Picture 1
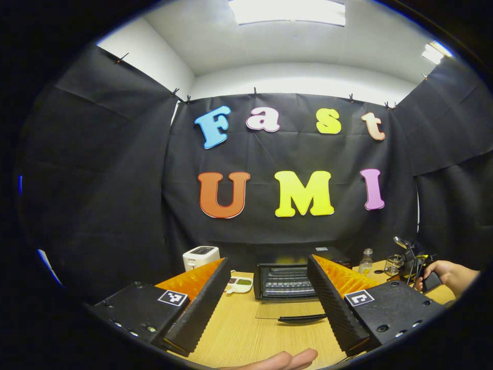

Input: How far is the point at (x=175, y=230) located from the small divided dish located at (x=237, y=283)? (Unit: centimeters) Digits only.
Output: 52.1
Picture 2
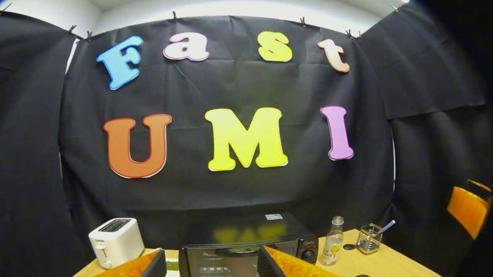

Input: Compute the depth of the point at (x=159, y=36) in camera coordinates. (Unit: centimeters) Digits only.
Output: 84.6
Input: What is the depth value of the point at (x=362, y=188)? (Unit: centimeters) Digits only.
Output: 88.9
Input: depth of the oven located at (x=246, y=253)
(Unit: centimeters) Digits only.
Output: 34.6
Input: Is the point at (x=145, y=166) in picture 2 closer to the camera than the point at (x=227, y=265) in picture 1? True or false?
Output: False.
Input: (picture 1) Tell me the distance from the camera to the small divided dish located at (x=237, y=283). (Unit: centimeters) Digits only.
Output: 60.6
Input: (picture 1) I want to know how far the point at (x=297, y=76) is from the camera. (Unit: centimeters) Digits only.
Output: 143.5
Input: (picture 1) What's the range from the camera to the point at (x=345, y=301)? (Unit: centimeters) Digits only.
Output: 5.4
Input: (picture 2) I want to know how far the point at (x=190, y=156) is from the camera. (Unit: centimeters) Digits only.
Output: 76.9
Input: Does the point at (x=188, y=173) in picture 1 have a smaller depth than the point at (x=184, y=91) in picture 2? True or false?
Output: False.
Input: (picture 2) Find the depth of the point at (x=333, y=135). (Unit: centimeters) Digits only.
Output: 89.8
